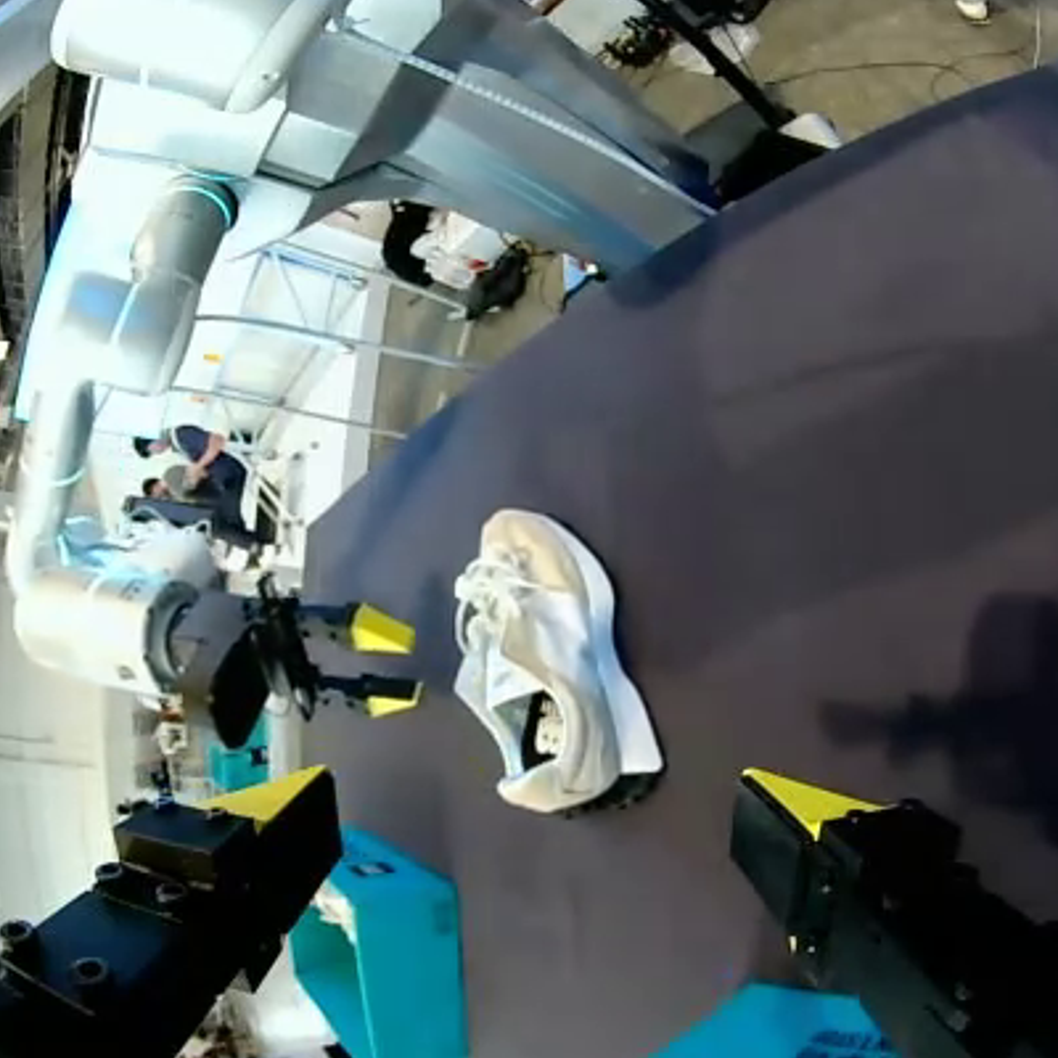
1. Ignore everything else; how wide is the sneaker at [546, 681]? Report lengths in m.
About 0.129 m.
2. How far away from the viewer does the teal box at [392, 998] sit? Report lengths in m.
About 0.516 m.
3. how far between the sneaker at [546, 681] and the teal box at [392, 998]
Report lengths in m.
About 0.491 m.
